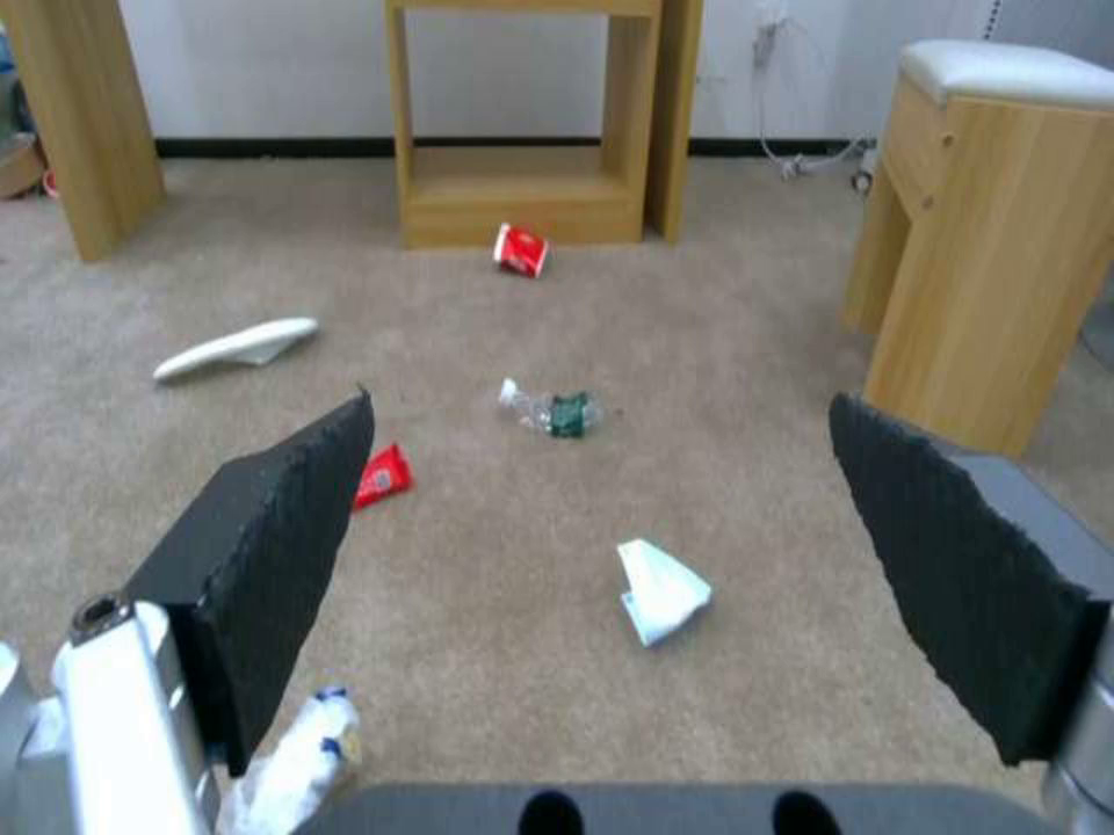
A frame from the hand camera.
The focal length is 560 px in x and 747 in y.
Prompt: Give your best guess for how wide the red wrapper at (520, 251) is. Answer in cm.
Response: 11 centimetres.

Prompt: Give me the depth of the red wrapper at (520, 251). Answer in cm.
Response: 124 centimetres.

